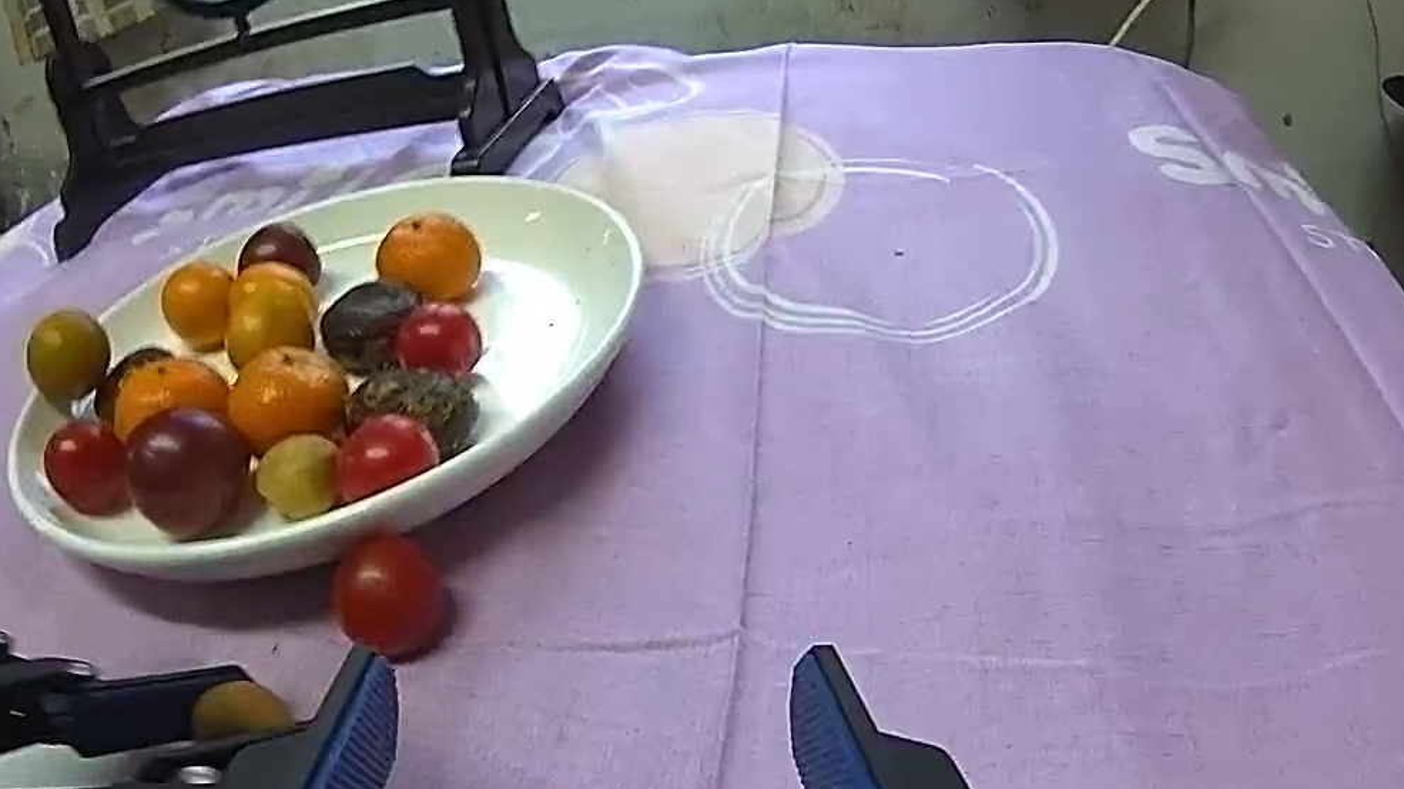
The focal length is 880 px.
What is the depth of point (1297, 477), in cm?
20.4
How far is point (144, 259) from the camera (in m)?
0.481
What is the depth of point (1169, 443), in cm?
22.7
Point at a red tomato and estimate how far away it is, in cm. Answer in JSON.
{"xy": [389, 601], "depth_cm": 22.1}
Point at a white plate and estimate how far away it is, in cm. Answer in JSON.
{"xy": [556, 292], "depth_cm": 35.1}
